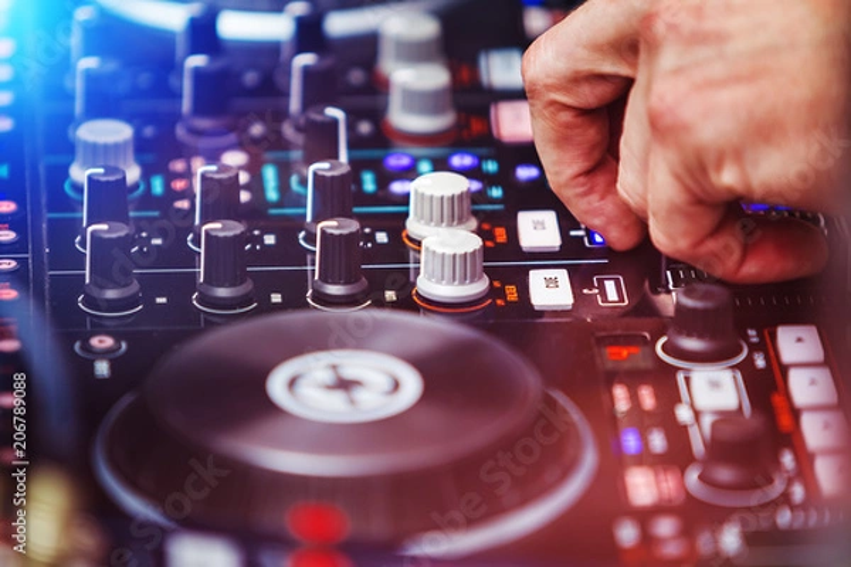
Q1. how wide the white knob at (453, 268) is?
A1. 15 mm

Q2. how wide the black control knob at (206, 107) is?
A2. 11 mm

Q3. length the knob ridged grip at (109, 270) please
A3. 18 mm

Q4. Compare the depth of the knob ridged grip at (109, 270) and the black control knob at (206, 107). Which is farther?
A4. the black control knob

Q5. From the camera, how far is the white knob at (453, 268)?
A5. 469 mm

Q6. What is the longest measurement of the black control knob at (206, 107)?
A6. 24 mm

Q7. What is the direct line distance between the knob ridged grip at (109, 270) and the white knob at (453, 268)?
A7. 69 mm

